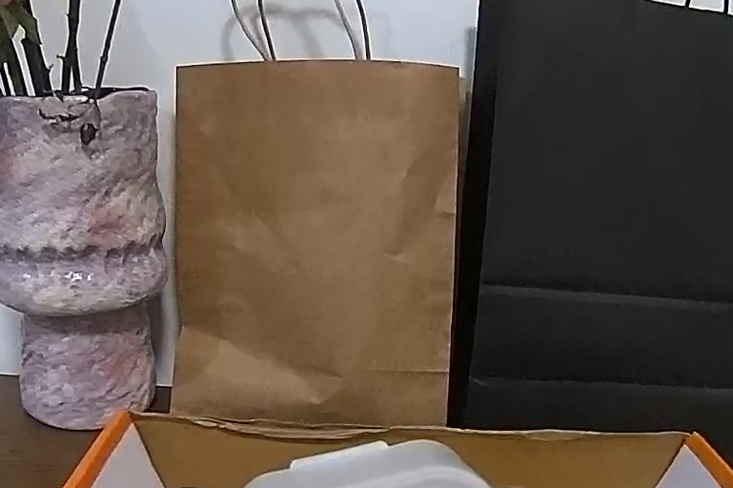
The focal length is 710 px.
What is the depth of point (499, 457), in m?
0.389
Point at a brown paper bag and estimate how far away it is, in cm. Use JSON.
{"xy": [314, 175], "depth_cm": 48.7}
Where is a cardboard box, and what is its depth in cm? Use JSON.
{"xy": [669, 485], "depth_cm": 38.5}
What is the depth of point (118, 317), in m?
0.494
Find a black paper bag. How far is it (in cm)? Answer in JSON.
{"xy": [647, 150], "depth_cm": 42.8}
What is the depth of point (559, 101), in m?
0.423
